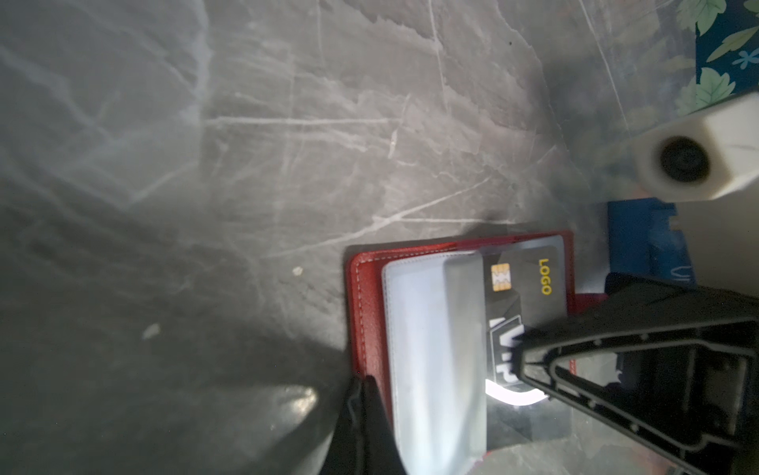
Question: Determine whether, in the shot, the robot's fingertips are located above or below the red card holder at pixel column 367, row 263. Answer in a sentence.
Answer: The robot's fingertips appear below the red card holder at pixel column 367, row 263 in the shot.

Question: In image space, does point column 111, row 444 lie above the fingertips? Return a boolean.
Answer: False.

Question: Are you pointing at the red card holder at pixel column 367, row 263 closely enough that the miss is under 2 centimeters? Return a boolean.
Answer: false

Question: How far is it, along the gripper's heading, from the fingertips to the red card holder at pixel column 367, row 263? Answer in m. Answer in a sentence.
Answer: Counting only the direction the gripper points, the red card holder at pixel column 367, row 263 is ahead of the jaw tips by 0.021 meters.

